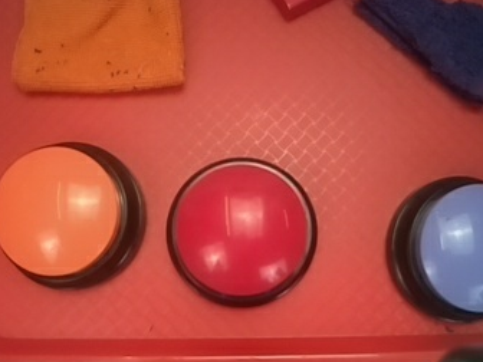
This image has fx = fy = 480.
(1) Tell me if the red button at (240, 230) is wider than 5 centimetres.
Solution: Yes
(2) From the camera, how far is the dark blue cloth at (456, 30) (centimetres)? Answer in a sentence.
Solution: It's 28.3 centimetres away.
